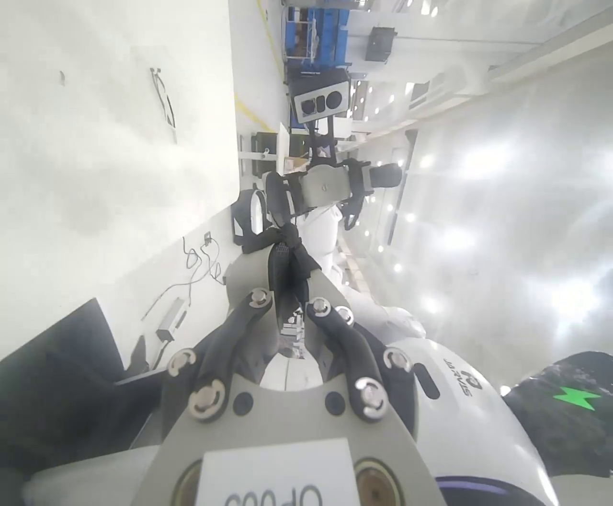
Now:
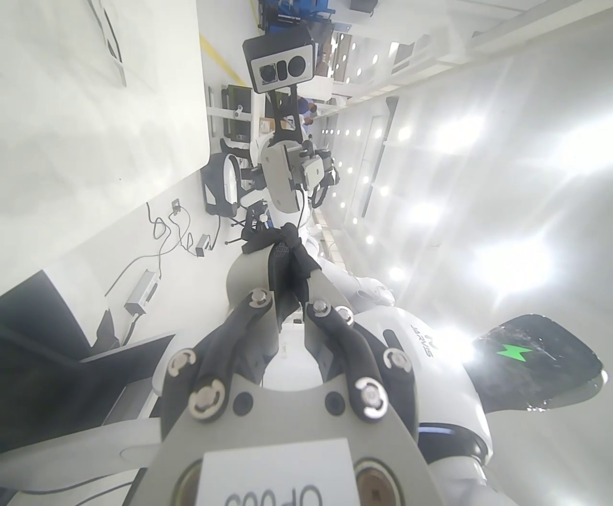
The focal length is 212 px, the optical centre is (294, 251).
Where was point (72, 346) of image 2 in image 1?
[109, 369]
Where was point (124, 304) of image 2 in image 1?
[156, 330]
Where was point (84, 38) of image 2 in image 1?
[150, 113]
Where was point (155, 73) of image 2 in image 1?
[199, 131]
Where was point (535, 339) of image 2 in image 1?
[603, 382]
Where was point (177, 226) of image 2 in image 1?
[207, 256]
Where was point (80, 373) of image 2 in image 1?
[114, 395]
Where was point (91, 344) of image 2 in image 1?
[125, 367]
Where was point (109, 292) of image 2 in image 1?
[145, 317]
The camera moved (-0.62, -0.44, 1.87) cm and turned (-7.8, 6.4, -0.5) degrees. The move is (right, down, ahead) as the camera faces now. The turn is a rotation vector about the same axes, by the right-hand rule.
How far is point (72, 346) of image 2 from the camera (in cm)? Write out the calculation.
Same point in image 1: (109, 369)
Lens distortion: small
Corrected for the turn = (109, 369) rotated by (7.8, -6.4, 0.5) degrees = (77, 342)
Parallax in x = 77 - 72 = 5 px, too small to triangulate
Estimated depth ≈ 55.3 cm
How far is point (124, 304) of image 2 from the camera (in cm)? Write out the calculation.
Same point in image 1: (156, 330)
Lens distortion: small
Corrected for the turn = (156, 330) rotated by (7.8, -6.4, 0.5) degrees = (126, 302)
Parallax in x = 126 - 124 = 2 px, too small to triangulate
Estimated depth ≈ 125.1 cm
